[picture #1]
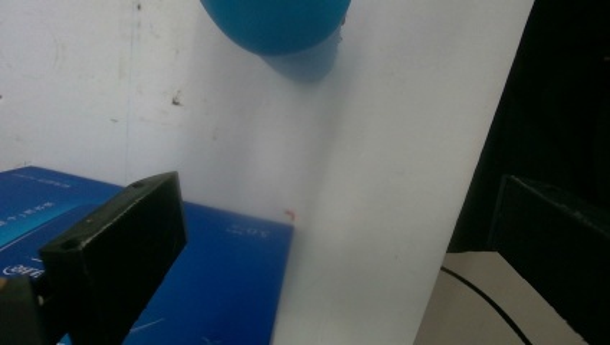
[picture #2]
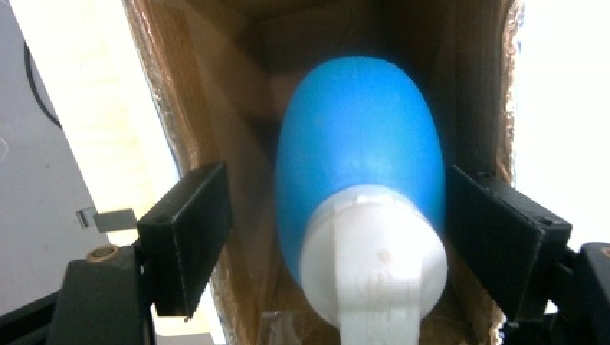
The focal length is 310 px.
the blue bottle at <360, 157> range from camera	73 mm.
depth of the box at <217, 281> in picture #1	189 mm.
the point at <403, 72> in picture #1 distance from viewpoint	245 mm.
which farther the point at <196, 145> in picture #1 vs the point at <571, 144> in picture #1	The point at <571, 144> in picture #1.
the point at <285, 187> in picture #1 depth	273 mm.
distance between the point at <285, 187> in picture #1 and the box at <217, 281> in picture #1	105 mm.
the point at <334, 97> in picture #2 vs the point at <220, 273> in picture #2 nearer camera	The point at <334, 97> in picture #2.
